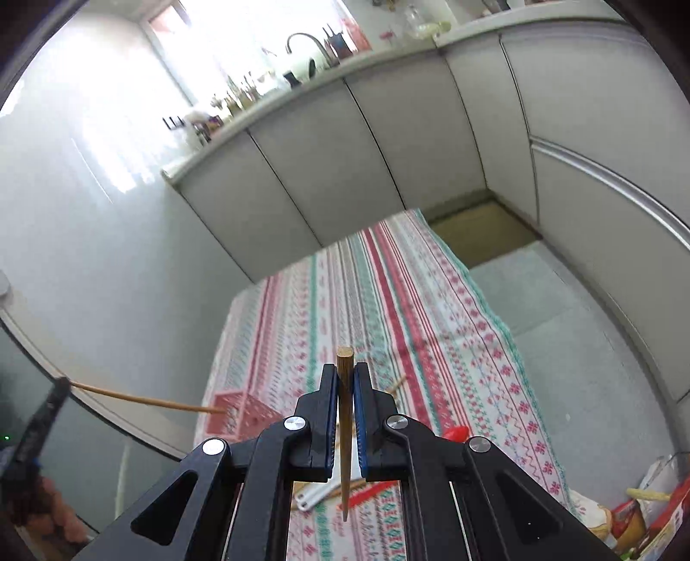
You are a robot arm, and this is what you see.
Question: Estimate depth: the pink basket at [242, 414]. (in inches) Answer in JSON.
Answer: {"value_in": 12.5}

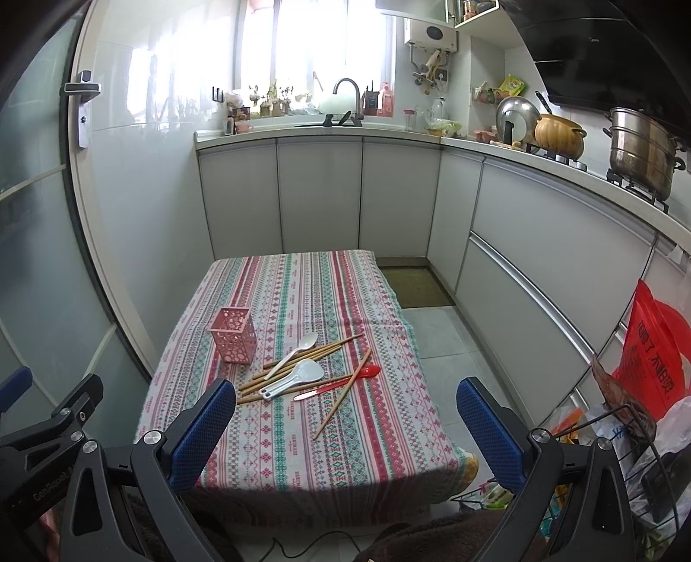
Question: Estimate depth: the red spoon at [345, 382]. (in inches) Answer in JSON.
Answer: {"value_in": 20.4}

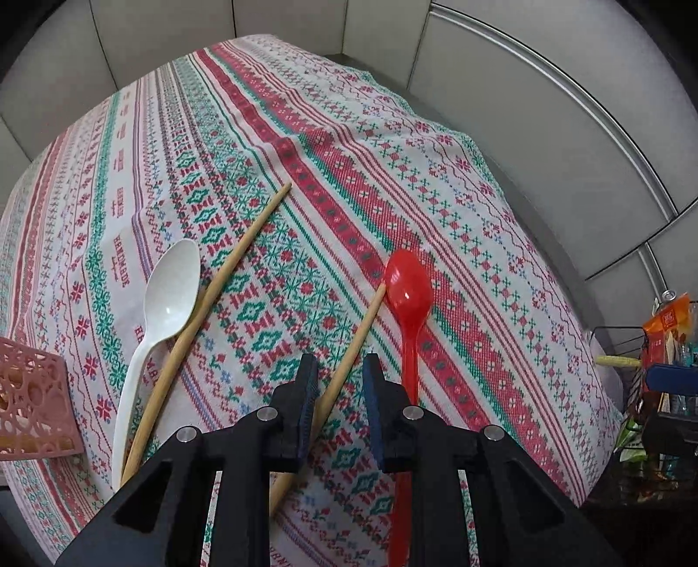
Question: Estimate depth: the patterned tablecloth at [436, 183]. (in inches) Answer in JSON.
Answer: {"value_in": 7.0}

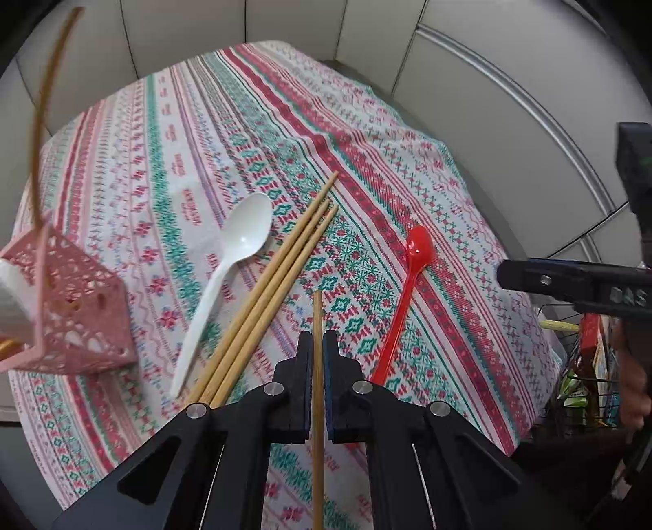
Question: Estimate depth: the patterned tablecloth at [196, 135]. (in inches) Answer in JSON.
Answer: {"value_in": 9.0}

